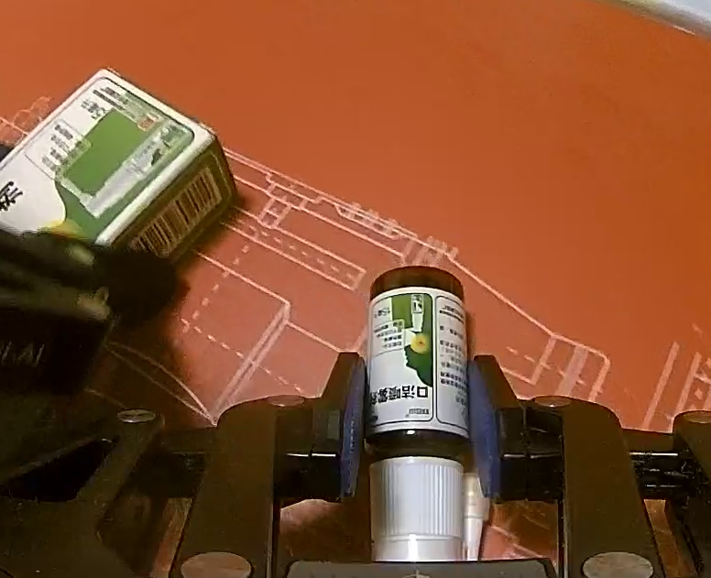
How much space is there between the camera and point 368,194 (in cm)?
20.5

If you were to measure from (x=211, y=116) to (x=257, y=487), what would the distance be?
17.6cm

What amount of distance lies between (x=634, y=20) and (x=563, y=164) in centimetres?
7.7

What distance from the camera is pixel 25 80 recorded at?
0.252 m

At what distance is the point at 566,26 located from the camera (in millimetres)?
229

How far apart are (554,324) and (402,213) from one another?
0.055 metres

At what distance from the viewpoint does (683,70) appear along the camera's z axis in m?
0.213

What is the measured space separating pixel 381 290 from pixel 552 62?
12.6 centimetres

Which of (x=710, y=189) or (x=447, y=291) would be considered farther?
(x=710, y=189)

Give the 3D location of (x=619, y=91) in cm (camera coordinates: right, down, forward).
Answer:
(8.9, -6.6, 21.2)

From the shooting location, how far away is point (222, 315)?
0.626 ft

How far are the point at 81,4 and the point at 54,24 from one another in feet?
0.051

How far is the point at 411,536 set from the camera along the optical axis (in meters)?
0.115

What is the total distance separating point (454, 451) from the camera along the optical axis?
0.408 feet

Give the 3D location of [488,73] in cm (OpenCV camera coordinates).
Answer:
(4.5, -7.3, 22.2)

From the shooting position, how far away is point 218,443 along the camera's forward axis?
86mm

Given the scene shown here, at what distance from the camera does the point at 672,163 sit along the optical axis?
0.196m

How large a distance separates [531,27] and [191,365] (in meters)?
0.165

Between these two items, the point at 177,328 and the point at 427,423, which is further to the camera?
the point at 177,328

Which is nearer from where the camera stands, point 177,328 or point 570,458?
point 570,458

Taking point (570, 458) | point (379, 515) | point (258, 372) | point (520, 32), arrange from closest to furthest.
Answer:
1. point (570, 458)
2. point (379, 515)
3. point (258, 372)
4. point (520, 32)

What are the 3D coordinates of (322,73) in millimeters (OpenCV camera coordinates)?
(-12, -75, 231)

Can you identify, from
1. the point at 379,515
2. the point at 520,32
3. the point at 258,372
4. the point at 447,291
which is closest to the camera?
the point at 379,515
